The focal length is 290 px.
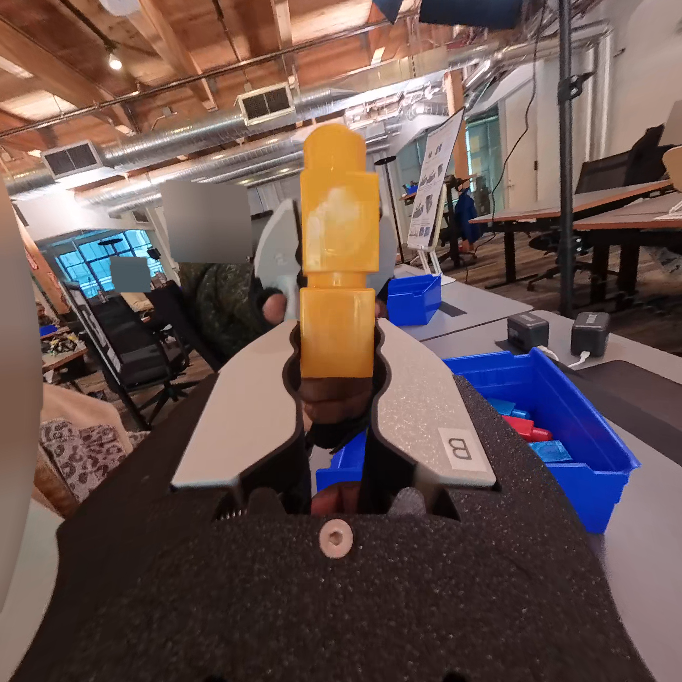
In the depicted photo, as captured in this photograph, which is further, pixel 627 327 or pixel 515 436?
pixel 627 327

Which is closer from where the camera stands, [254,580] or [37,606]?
[254,580]

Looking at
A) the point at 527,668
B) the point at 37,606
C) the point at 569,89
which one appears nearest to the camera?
the point at 527,668

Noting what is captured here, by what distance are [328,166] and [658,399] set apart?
553 millimetres

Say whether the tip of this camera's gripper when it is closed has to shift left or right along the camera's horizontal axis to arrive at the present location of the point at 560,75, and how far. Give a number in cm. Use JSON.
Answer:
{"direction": "right", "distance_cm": 42.7}

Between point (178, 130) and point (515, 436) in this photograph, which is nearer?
point (515, 436)

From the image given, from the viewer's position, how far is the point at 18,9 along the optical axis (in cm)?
246.6

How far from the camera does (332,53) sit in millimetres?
4135

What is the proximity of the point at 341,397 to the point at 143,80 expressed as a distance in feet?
17.548

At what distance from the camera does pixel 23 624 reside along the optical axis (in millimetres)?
193

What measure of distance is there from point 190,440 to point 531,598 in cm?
7.3

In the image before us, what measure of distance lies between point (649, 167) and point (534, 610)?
347.1cm

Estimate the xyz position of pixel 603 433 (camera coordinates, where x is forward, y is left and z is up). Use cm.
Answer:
(26.6, -24.4, -8.6)

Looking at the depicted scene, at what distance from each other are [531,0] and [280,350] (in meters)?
6.098

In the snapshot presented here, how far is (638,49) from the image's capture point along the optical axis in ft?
11.925

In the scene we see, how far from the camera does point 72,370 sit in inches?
119.09

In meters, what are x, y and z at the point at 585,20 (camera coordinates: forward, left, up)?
(4.056, -3.467, 4.544)

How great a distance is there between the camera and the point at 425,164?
1.219 metres

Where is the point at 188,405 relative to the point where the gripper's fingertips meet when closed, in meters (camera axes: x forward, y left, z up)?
(-0.064, 0.041, -0.027)

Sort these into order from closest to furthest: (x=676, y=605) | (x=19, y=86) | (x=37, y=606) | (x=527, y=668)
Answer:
(x=527, y=668) < (x=37, y=606) < (x=676, y=605) < (x=19, y=86)

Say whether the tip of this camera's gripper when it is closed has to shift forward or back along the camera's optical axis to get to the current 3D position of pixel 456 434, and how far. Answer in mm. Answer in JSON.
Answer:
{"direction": "back", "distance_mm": 71}

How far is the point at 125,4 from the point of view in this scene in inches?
86.97

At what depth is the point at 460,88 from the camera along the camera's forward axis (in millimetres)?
4434

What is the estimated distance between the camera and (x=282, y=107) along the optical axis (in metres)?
3.773

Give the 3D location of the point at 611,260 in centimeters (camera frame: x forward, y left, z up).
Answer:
(287.2, -271.5, 81.1)

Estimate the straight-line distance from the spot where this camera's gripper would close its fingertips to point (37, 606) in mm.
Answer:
292

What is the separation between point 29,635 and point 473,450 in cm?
32.3
